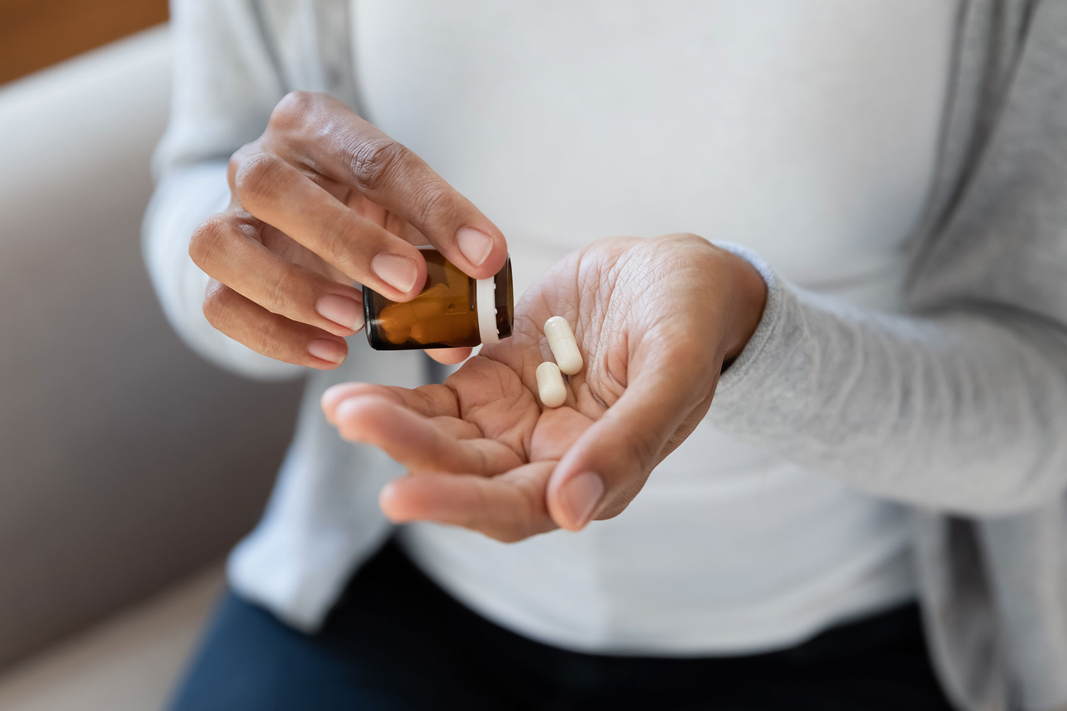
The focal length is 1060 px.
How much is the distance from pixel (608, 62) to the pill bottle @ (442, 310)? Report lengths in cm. 15.8 cm
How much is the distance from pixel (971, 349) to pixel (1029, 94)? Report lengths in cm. 11.0 cm
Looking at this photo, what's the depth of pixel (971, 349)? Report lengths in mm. 464 mm
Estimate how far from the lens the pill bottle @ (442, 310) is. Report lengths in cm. 34.0 cm
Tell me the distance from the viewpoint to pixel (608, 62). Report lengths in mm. 438 mm
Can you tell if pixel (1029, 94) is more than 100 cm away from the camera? No
